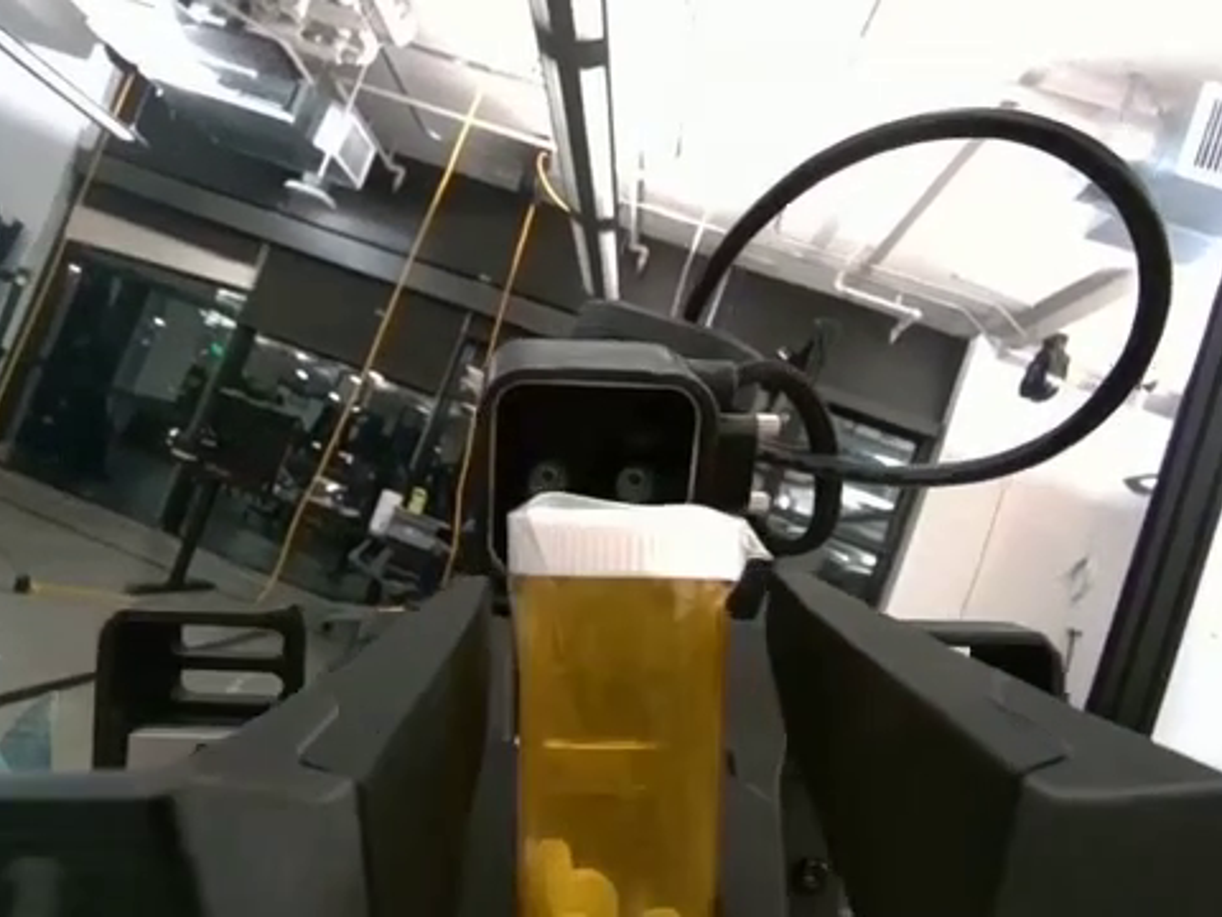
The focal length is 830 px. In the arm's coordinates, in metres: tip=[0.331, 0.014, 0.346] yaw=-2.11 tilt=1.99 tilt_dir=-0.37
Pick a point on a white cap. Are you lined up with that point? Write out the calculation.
White cap: at (579, 536)
Spot straight below the gripper: (529, 865)
Offset right in the image ~ -0.010 m (as if seen from straight overhead; perspective puts the point's pixel right of the landing spot)
Offset up in the image ~ -0.015 m (as if seen from straight overhead; perspective puts the point's pixel above the landing spot)
Image right, in the arm's axes = (cos(yaw), sin(yaw)) = (cos(-2.11), sin(-2.11)) = (-0.513, -0.858)
Image up, in the arm's axes = (-sin(yaw), cos(yaw)) = (0.858, -0.513)
Move = offset right * image right + offset up * image up = -0.010 * (-0.513, -0.858) + (-0.015) * (0.858, -0.513) = (-0.008, 0.016) m
Goal = tip + move = (0.331, 0.014) + (-0.008, 0.016) = (0.323, 0.030) m
Length of the move = sqrt((-0.008)**2 + 0.016**2) = 0.018 m
Lined up (within 0.02 m)? 0.018 < 0.02, so yes
